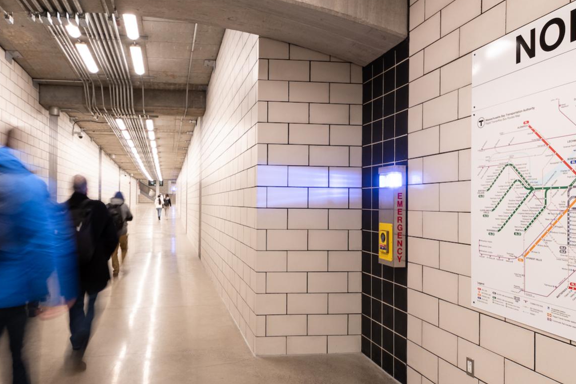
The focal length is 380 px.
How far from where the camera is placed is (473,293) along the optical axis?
7.45 feet

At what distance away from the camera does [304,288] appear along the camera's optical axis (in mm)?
3223

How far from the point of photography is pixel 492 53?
2211 millimetres

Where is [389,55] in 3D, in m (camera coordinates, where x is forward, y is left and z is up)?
(3.07, -0.70, 1.00)

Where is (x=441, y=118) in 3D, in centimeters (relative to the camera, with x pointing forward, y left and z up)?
(252, -87, 43)

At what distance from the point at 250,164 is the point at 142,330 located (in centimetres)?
192

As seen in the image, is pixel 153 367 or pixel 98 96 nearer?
pixel 153 367

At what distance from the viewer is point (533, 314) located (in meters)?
1.96

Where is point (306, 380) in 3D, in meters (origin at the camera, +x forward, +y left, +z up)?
(2.75, -0.10, -1.36)

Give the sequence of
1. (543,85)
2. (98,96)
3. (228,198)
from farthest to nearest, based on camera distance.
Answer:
(98,96) > (228,198) > (543,85)

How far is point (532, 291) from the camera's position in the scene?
1967mm

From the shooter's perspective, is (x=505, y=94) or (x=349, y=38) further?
(x=349, y=38)

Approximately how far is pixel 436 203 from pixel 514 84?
767mm

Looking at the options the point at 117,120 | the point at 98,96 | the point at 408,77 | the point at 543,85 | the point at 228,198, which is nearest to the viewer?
the point at 543,85

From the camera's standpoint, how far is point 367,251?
327 cm

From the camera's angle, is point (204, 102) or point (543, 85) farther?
point (204, 102)

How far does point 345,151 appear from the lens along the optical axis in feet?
10.9

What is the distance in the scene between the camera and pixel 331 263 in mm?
3289

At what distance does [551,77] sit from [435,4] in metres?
0.99

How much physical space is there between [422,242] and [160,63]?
180 inches

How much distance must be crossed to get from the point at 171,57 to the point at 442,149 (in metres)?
4.21

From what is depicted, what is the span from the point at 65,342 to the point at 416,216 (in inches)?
119

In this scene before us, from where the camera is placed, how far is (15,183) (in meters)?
1.44
